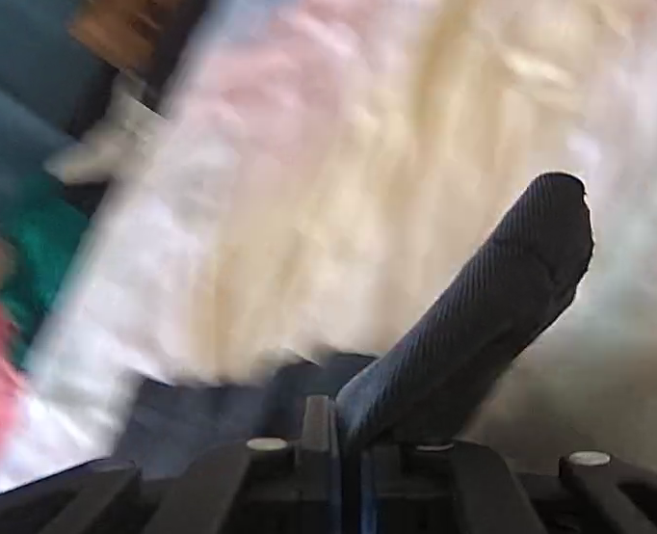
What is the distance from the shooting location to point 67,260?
3.888 ft

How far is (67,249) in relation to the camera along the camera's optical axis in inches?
46.97

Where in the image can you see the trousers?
(482, 307)

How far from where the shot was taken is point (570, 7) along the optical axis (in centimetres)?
31.3

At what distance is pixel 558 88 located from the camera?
0.298 m

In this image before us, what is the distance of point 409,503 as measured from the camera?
0.303 ft

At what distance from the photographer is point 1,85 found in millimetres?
1595

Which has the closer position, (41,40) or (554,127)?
(554,127)

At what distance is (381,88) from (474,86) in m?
0.089

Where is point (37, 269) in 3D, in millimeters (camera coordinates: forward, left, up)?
(1218, 525, -6)

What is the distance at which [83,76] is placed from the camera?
1704 millimetres

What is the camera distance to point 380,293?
33.6cm

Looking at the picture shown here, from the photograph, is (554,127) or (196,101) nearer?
(554,127)

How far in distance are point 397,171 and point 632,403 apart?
199mm

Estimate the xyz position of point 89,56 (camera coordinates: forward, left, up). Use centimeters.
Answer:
(170.9, 61.5, 53.6)

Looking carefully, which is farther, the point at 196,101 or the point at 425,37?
the point at 196,101

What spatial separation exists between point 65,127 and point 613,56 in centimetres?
161.6

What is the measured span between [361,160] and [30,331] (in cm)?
102.3
